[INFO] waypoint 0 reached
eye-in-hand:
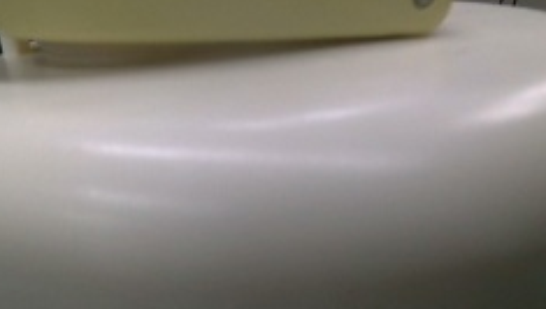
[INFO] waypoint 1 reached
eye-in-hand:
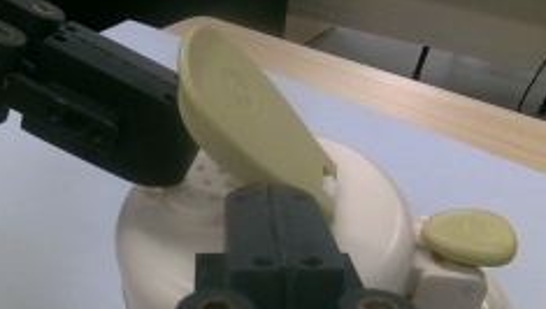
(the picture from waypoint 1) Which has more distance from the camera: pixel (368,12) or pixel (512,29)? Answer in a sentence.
When pixel (512,29) and pixel (368,12) are compared by camera distance, the farther is pixel (368,12).
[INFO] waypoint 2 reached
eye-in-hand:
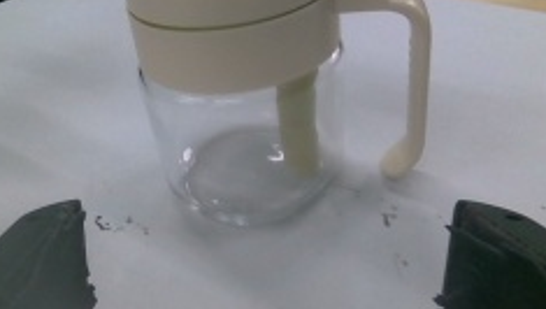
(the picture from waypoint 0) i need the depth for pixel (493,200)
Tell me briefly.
Looking through the camera, pixel (493,200) is about 4.5 centimeters away.
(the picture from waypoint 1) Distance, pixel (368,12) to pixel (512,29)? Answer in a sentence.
Pixel (512,29) lies at a distance from pixel (368,12) of about 40.6 centimeters.
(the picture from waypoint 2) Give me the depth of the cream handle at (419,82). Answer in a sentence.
Seen from the camera, the cream handle at (419,82) lies at a depth of 20.4 centimeters.
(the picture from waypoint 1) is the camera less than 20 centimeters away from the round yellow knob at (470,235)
yes
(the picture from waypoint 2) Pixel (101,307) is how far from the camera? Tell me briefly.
The range from the camera to pixel (101,307) is 19.2 centimeters.
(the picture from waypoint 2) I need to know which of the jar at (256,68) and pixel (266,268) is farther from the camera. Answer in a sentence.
Seen from the camera, of the jar at (256,68) and pixel (266,268) the further one is pixel (266,268).
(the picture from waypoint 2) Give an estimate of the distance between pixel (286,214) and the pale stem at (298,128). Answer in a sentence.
Measured point to point, pixel (286,214) and the pale stem at (298,128) are 4.6 centimeters apart.
